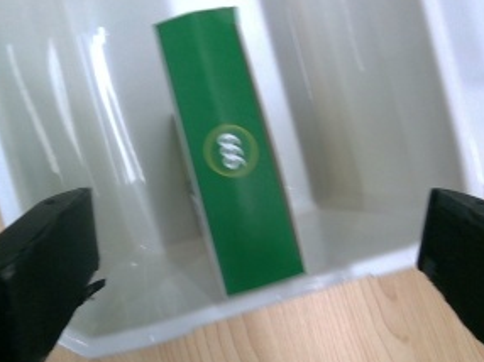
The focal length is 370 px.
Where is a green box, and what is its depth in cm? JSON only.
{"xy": [251, 203], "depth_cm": 12.6}
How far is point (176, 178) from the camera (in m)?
0.261
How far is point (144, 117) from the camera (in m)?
0.258
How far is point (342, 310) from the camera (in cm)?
27.2
